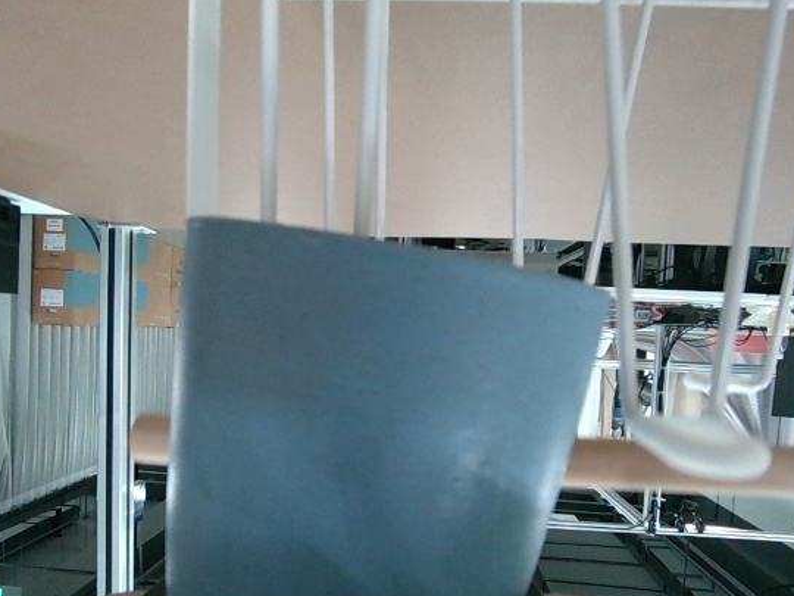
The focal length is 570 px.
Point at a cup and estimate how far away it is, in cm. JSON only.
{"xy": [372, 468], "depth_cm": 8.2}
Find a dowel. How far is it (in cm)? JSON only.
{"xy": [781, 468], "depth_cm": 14.1}
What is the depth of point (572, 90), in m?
0.320
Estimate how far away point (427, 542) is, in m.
0.087
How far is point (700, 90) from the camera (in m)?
0.311
